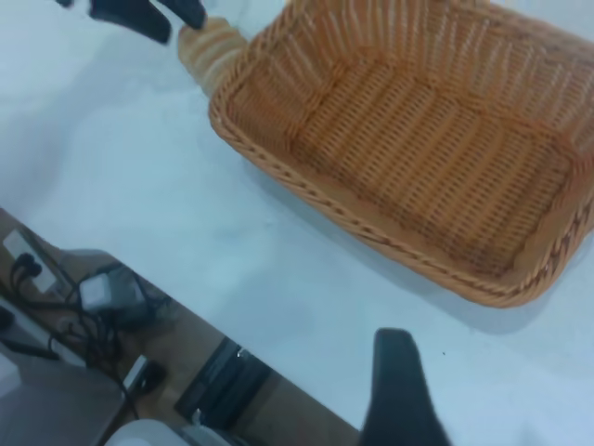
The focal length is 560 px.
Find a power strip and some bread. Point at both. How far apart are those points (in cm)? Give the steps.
Power strip: pixel (32, 262), depth ~ 166.2 cm
Bread: pixel (210, 41), depth ~ 53.7 cm
Difference in the image plane ~ 73.8 cm
Depth difference = 166.2 - 53.7 = 112.5 cm
Distance = sqrt(difference in the image plane**2 + depth difference**2) = sqrt(73.8**2 + 112.5**2) = 134.5 cm
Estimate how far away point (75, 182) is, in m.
0.58
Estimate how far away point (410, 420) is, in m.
0.09
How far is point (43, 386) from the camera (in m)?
1.12
